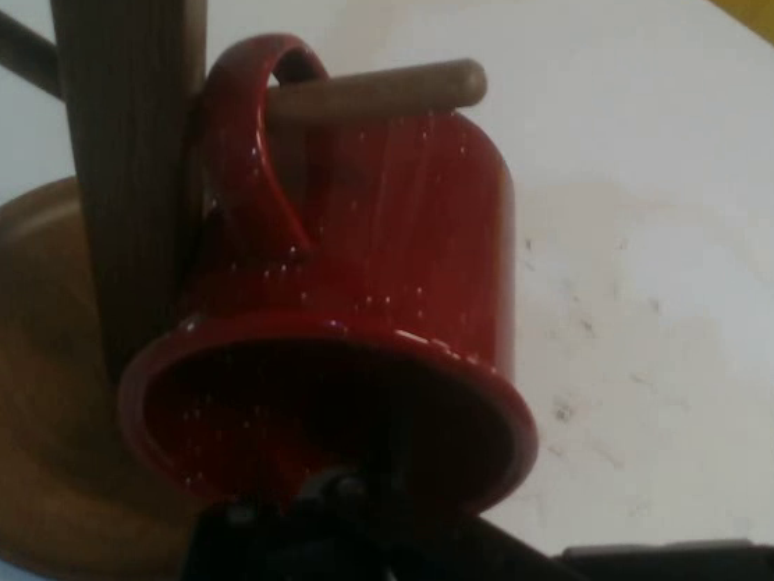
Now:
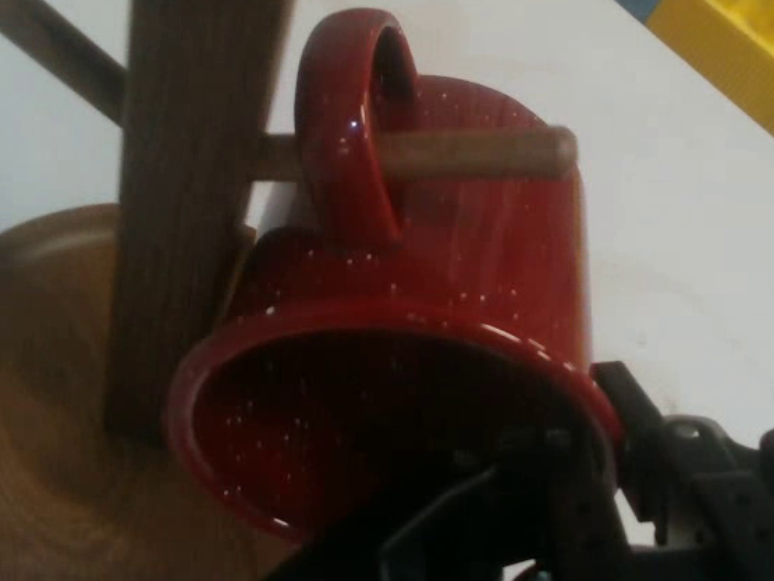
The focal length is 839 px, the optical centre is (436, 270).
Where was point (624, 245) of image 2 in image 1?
[599, 157]
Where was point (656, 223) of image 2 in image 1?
[630, 132]
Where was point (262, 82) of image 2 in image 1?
[180, 52]
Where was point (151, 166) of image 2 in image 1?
[97, 139]
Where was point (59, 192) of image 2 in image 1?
[45, 166]
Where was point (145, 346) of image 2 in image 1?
[129, 301]
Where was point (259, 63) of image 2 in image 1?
[173, 35]
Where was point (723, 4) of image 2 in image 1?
out of view
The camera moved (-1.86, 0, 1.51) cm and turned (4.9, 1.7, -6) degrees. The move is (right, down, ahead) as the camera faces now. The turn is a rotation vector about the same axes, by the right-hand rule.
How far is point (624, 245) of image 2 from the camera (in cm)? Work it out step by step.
Same point in image 1: (599, 157)
Lens distortion: small
Corrected for the turn = (599, 157) rotated by (-4.9, -1.7, 6) degrees = (579, 246)
Shift in x = 579 - 624 = -45 px
Pixels from centre = 579 - 436 = 143 px
Depth = (focal length * move right - pixels from centre * move ahead) / shift = (839 * (-1.86) - 143 * 1.51) / (-45) = (-1560.54 - 215.93) / (-45) = -1776.47 / (-45) = 39.5 cm
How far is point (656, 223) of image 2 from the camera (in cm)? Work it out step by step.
Same point in image 1: (630, 132)
Lens distortion: small
Corrected for the turn = (630, 132) rotated by (-4.9, -1.7, 6) degrees = (612, 225)
Shift in x = 612 - 656 = -44 px
Pixels from centre = 612 - 436 = 176 px
Depth = (focal length * move right - pixels from centre * move ahead) / shift = (839 * (-1.86) - 176 * 1.51) / (-44) = (-1560.54 - 265.76) / (-44) = -1826.3 / (-44) = 41.5 cm
